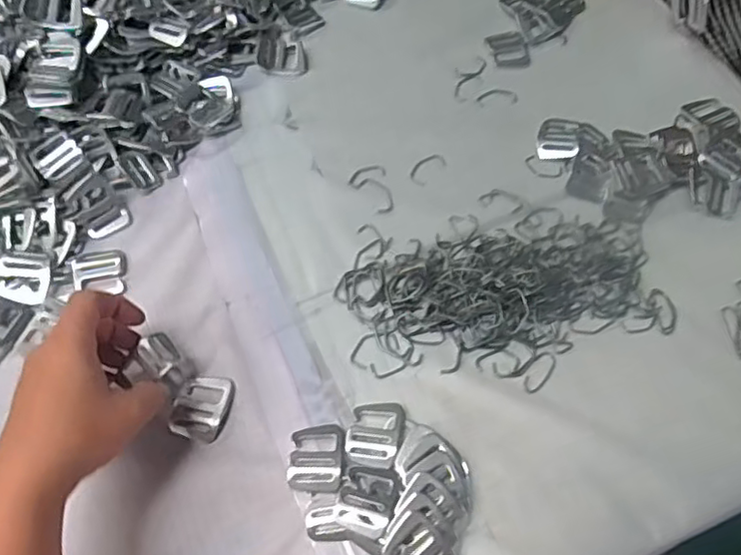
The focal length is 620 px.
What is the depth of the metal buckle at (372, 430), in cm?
42.4
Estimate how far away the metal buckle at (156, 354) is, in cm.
42.8
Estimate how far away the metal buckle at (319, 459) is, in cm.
41.5
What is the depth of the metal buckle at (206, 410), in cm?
43.3
